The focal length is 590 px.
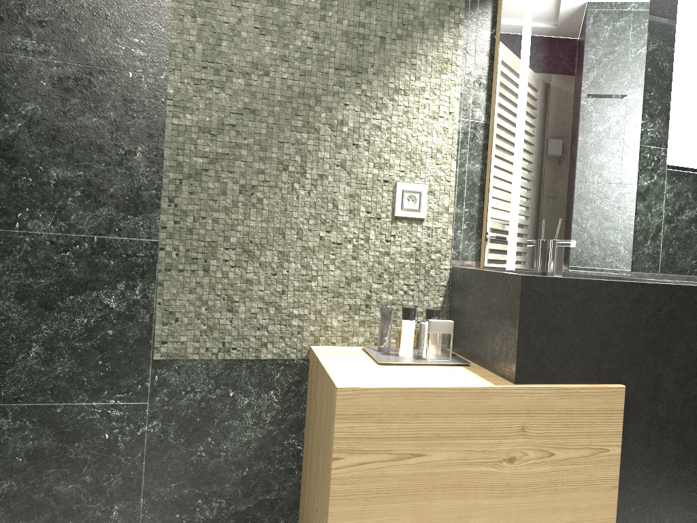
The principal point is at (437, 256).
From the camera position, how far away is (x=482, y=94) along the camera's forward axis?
7.73ft

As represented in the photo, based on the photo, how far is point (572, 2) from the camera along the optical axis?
2.42m

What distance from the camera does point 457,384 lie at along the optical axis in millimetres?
1694

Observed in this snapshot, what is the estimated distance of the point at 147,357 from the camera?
200 cm

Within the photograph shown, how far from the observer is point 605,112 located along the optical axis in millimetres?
2479

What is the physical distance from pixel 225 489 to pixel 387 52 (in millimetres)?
1690

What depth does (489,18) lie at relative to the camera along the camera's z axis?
2.35 meters

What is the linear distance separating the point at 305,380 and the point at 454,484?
75 centimetres

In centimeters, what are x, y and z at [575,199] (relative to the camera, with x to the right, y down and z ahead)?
(57, -24, 245)

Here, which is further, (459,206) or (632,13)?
(632,13)

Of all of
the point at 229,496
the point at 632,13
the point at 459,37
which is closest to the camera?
the point at 229,496

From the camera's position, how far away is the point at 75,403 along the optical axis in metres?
1.94

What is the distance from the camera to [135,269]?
1985 mm

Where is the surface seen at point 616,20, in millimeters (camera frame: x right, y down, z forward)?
(747, -989, 2483)

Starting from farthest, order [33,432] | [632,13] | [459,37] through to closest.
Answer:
[632,13]
[459,37]
[33,432]

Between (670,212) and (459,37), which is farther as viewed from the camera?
(670,212)

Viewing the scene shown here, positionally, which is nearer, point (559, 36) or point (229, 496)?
point (229, 496)

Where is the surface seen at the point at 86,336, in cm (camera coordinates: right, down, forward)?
(-115, 26, 195)

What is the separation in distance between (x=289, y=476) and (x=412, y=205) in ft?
3.58

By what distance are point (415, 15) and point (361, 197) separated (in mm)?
725

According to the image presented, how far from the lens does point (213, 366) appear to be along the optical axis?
81.5 inches

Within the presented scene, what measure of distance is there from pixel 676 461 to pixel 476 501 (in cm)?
71

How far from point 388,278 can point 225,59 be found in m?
0.96
